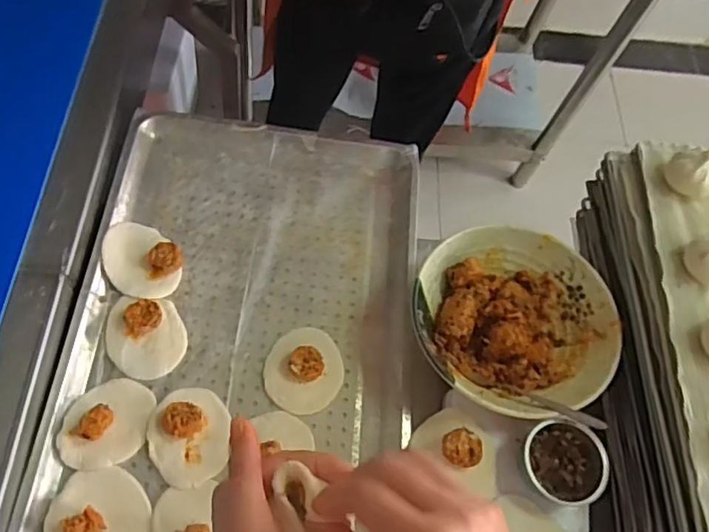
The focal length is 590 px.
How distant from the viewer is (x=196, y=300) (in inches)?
26.61

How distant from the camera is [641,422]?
0.641 metres

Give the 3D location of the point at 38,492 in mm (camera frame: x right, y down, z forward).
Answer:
(-316, 226, 530)

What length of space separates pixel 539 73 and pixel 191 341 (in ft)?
4.378

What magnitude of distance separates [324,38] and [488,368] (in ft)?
2.382

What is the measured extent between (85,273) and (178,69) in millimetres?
915

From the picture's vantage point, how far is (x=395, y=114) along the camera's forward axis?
1149 mm

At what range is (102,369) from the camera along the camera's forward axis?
2.010 feet

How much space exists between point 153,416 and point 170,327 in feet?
0.346

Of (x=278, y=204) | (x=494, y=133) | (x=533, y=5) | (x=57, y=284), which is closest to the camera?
(x=57, y=284)

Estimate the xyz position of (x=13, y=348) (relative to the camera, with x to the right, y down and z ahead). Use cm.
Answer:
(-35.6, 8.6, 56.0)

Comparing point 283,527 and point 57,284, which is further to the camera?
point 57,284

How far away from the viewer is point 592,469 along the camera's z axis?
605mm

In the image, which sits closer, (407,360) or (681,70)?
(407,360)

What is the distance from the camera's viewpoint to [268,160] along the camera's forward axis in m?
0.774

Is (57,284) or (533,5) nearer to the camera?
(57,284)

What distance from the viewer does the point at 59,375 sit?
587 mm

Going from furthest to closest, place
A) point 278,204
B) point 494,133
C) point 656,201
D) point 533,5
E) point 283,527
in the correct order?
point 494,133, point 533,5, point 278,204, point 656,201, point 283,527

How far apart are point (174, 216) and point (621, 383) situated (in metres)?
0.551

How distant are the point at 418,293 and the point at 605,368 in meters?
0.205

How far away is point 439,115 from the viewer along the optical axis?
3.811ft

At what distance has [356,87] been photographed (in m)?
1.636

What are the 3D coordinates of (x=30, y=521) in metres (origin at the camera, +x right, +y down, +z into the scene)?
(-0.318, 0.250, 0.516)
